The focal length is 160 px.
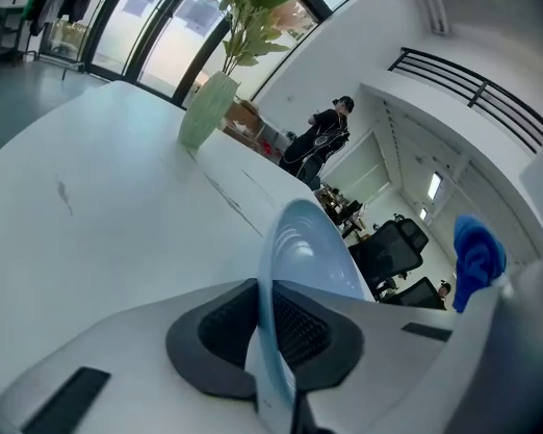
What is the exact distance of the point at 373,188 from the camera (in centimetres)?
479.2

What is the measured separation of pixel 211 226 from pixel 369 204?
20.045 feet

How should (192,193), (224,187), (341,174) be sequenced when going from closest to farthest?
(192,193) → (224,187) → (341,174)

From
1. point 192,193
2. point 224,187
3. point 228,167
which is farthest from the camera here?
point 228,167

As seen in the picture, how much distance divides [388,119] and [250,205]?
4188 millimetres

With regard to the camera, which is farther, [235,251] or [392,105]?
[392,105]

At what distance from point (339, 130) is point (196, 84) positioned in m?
2.020

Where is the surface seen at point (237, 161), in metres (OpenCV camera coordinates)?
(-0.074, -0.121, 0.325)

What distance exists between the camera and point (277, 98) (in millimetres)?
1923

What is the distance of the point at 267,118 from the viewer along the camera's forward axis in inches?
82.87

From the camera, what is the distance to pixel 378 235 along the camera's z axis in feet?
4.555

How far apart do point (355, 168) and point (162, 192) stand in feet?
15.087

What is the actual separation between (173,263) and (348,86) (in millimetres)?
3212

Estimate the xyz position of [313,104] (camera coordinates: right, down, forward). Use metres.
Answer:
(0.705, -1.784, 2.128)

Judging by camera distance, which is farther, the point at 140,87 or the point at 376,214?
the point at 376,214

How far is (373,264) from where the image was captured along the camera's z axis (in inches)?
52.31

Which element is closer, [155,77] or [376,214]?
[155,77]

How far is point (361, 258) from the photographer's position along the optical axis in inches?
56.01

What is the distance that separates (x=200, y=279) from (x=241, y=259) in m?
0.057

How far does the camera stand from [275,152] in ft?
6.886

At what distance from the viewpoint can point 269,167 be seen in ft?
1.519

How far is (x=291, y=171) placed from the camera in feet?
6.057

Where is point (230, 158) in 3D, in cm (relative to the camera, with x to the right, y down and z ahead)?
(-8.6, -12.3, 30.9)
